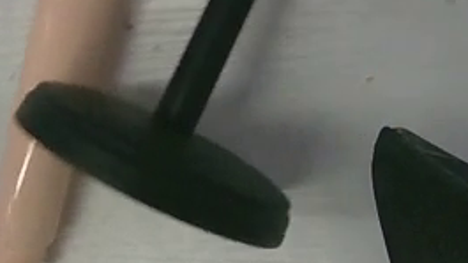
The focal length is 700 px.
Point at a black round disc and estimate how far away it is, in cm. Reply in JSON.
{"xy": [184, 175], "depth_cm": 21.3}
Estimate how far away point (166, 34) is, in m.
0.318
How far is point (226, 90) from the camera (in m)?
0.312
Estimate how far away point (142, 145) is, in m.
0.214
